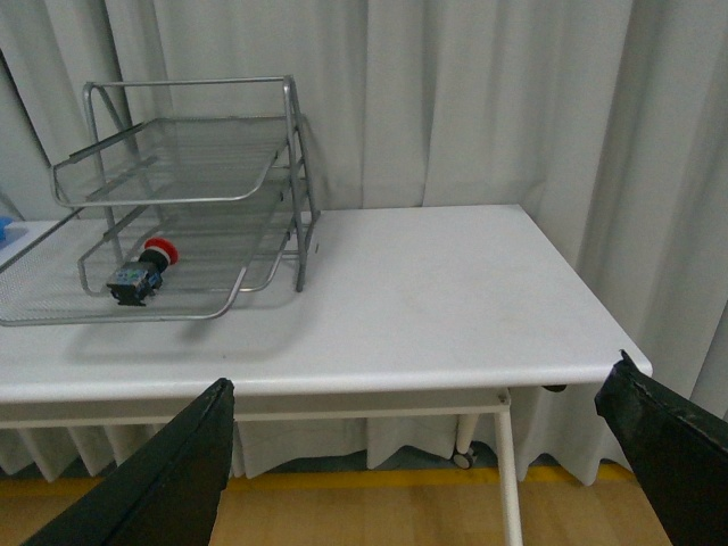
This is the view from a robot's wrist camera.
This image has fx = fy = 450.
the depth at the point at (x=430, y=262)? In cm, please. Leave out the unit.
67.5

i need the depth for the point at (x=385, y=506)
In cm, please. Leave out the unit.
107.6

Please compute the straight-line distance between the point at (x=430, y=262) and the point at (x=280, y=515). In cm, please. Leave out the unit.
76.2

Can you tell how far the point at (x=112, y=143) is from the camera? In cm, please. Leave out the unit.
63.3

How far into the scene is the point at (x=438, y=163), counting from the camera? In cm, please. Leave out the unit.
77.7

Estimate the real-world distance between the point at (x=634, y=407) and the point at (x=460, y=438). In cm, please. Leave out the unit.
105.5

